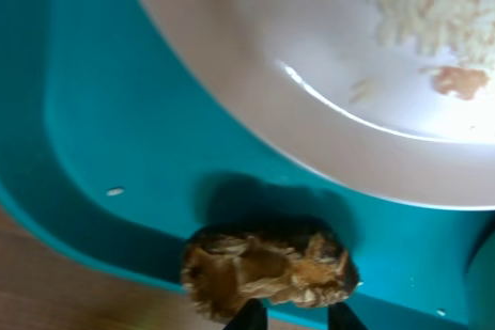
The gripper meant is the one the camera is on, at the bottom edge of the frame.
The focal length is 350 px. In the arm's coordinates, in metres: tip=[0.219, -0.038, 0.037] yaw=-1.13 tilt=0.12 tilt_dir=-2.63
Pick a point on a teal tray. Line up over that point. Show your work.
Teal tray: at (89, 118)
Where the gripper would land: (295, 243)
Error right in the picture ≈ -0.066 m
Error up in the picture ≈ 0.040 m
Picture right, in the arm's axes = (cos(yaw), sin(yaw)) = (cos(-1.13), sin(-1.13)) = (0.427, -0.904)
Picture up, in the arm's axes = (-sin(yaw), cos(yaw)) = (0.904, 0.427)
Move = error right × picture right + error up × picture up = -0.066 × (0.427, -0.904) + 0.040 × (0.904, 0.427) = (0.008, 0.077) m
New position = tip + move = (0.219, -0.038) + (0.008, 0.077) = (0.227, 0.039) m
Distance to move = √(0.008² + 0.077²) = 0.077 m
Lined up already (within 0.02 m)? 0.077 ≥ 0.02, so no
